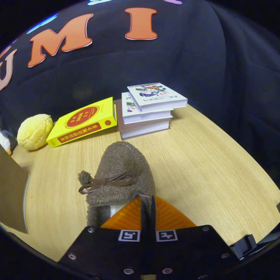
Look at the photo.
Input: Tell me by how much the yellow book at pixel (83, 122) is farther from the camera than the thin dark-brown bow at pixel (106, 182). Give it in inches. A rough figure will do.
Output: ~10 inches
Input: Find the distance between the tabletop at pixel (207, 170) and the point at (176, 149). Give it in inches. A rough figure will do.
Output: ~4 inches
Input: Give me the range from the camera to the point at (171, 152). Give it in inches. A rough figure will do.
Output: ~13 inches
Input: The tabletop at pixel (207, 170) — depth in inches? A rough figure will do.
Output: ~10 inches
